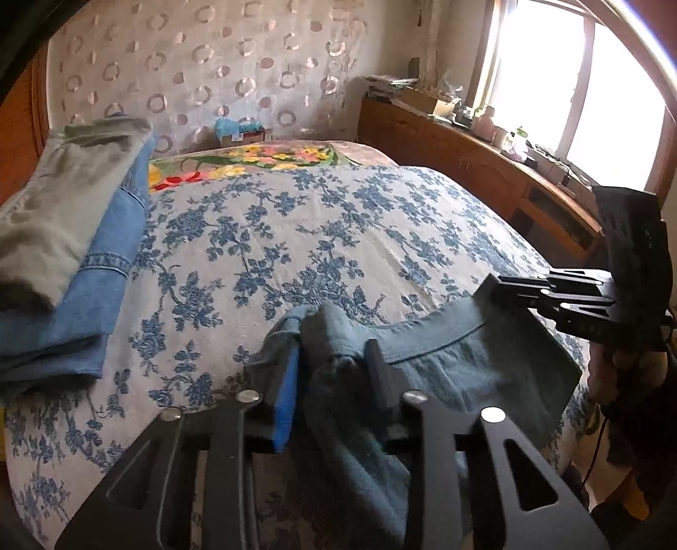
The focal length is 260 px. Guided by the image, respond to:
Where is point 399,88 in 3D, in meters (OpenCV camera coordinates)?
(0.486, -1.418, 1.455)

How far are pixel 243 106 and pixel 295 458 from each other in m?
1.985

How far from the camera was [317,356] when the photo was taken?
0.365ft

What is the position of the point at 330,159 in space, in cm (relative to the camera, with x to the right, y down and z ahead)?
(-0.7, -56.2, 108.2)

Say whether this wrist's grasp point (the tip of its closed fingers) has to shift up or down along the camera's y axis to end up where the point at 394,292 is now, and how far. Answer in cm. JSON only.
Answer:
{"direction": "up", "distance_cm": 2.9}

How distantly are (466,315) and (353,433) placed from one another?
135 millimetres

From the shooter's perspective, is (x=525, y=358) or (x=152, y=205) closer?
(x=525, y=358)

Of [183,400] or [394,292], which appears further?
[394,292]

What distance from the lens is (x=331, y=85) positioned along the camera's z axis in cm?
153.6

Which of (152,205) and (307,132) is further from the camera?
(307,132)

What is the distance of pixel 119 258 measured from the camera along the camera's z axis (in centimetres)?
12.8

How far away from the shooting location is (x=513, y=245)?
0.309m

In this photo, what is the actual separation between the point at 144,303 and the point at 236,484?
17.4 cm

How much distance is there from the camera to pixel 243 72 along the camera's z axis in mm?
1267

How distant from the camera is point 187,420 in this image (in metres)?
0.065

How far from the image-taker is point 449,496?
0.125ft

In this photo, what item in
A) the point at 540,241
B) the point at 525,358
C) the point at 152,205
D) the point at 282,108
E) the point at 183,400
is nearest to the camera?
the point at 183,400

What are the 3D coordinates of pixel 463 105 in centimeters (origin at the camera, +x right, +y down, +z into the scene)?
(93.1, -126.9, 134.8)

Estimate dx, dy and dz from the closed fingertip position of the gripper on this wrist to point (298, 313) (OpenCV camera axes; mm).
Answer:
(-19, -18, 19)

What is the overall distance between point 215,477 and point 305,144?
139.6 centimetres

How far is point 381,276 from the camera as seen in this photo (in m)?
0.221

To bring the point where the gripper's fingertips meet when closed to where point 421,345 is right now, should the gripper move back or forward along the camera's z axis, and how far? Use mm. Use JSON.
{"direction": "forward", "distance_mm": 36}

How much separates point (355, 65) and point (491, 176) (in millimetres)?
1348

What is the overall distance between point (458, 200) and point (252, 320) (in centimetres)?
36.2

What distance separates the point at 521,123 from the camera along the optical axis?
1.115m

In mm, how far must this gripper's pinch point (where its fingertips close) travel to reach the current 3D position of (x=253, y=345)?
57

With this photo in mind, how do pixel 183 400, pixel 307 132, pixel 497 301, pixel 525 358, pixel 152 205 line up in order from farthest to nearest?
pixel 307 132, pixel 152 205, pixel 497 301, pixel 525 358, pixel 183 400
